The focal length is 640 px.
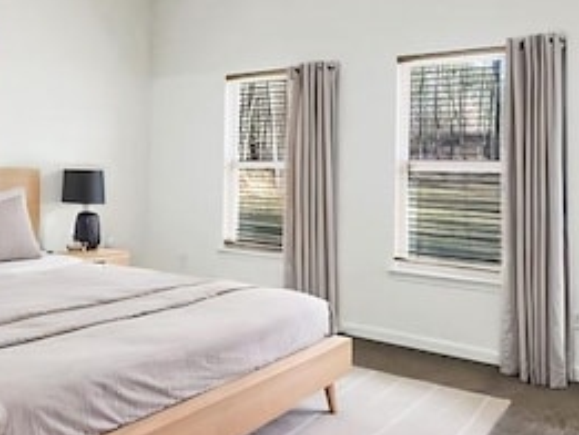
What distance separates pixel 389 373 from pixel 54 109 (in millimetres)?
3196

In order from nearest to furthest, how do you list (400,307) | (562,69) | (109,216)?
(562,69) < (400,307) < (109,216)

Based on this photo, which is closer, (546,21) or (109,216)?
(546,21)

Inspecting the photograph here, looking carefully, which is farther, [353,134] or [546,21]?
[353,134]

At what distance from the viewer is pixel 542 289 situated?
4012 millimetres

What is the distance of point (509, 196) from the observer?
4134mm

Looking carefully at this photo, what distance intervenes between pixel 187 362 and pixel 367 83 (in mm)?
2922

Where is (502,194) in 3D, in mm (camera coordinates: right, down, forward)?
(1331, -173, 4224)

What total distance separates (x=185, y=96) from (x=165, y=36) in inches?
24.6

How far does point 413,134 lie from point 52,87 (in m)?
2.84

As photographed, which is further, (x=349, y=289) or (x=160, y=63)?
(x=160, y=63)

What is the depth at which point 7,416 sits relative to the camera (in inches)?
67.5

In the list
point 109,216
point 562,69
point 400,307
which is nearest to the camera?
point 562,69

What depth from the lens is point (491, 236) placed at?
14.5 feet

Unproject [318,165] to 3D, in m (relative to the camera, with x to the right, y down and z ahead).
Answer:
(0.19, -0.41, 4.82)

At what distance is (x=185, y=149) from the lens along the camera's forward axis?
5.65 meters

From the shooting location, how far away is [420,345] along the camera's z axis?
4.60 m

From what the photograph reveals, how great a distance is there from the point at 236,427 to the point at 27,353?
92 centimetres

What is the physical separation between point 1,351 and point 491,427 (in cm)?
238

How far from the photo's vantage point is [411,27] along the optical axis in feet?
14.7

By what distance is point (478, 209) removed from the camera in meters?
4.47

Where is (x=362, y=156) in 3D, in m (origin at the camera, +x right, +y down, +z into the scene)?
(0.52, -0.47, 4.75)

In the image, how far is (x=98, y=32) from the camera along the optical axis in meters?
5.22
